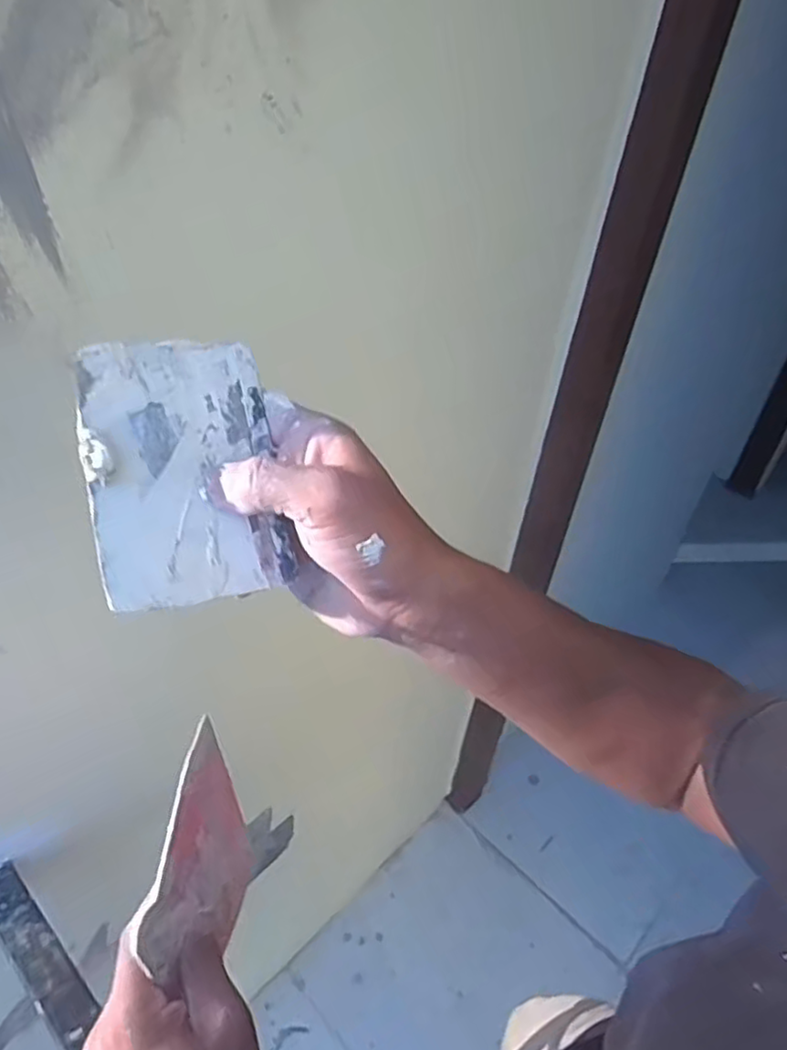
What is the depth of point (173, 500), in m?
0.293
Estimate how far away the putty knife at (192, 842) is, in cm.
41.2
